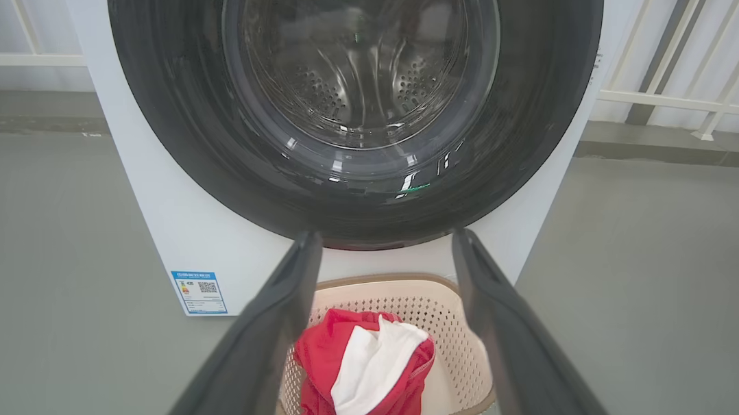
> quick check: the surface at x=709, y=148 or the surface at x=634, y=220 closer to cam?
the surface at x=634, y=220
> Using depth, how far is the surface at x=419, y=325 from the surface at x=40, y=329, in inches?
25.2 inches
> Quick one: the surface at x=27, y=87 nearer the lens than the surface at x=40, y=329? Reply YES or NO.
NO
> Would you say the surface at x=407, y=292 lies more than 50 inches from where the camera is? Reply YES or NO.
NO
